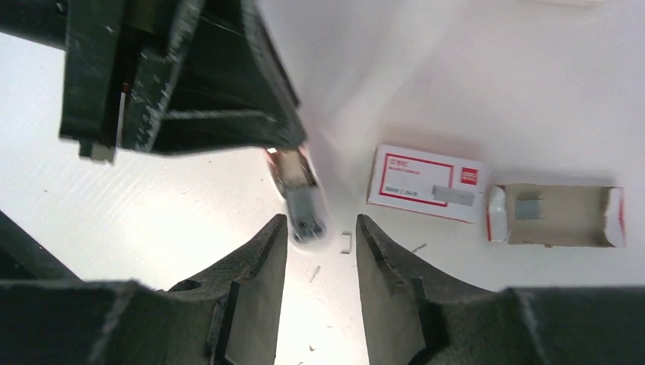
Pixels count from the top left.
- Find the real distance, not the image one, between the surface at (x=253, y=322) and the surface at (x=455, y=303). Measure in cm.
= 5.0
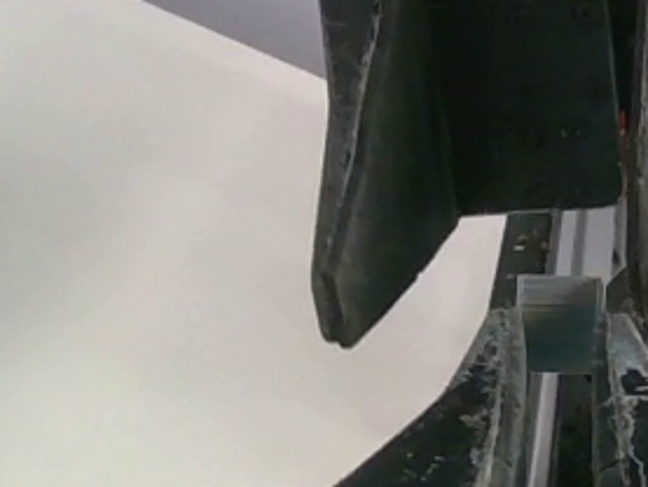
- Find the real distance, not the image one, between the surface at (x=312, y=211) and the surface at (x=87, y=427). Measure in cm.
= 20.2
